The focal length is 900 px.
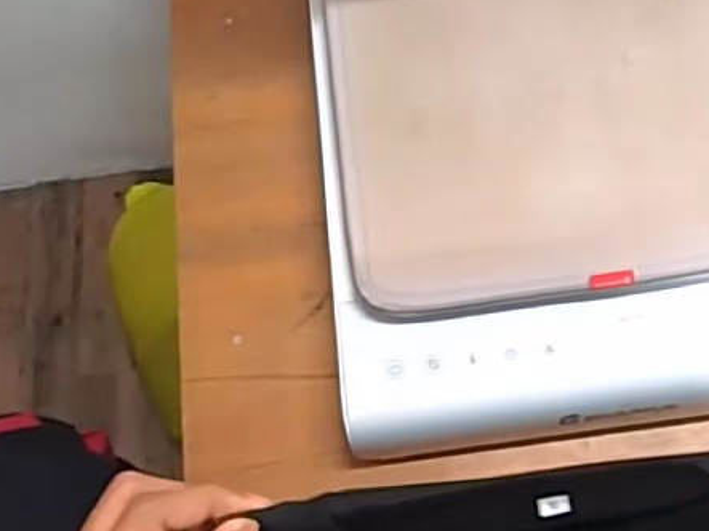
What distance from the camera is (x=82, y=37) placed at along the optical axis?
205.3 centimetres

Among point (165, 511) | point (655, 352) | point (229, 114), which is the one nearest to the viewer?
point (165, 511)

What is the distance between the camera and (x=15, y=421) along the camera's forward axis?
1103 mm

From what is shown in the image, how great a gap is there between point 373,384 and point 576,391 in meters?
0.159

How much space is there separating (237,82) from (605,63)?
0.363 meters

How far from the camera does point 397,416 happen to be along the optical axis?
0.692 meters

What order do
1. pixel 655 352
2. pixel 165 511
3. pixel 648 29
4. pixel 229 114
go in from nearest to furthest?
pixel 165 511
pixel 655 352
pixel 648 29
pixel 229 114

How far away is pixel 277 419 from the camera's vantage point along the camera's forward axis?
78.2 centimetres

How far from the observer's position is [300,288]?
2.683ft

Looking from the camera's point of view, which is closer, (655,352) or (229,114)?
(655,352)

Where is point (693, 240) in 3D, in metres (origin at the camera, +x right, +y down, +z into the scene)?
(0.270, -0.020, 0.684)

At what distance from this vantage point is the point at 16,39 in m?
1.986

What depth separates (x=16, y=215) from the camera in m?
1.807

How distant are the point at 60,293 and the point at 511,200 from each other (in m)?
1.239

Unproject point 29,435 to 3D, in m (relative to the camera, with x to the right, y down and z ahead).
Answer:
(-0.372, 0.199, 1.100)

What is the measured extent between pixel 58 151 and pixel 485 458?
62.44 inches

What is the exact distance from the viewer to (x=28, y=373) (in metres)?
1.716

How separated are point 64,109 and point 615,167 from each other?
1.610 m

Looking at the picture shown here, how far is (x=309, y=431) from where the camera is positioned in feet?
2.559

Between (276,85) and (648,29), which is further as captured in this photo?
(276,85)

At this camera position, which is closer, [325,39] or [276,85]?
[325,39]

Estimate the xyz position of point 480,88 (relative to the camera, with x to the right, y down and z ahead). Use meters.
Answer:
(0.109, -0.151, 0.762)

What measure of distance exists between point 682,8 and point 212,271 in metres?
0.473
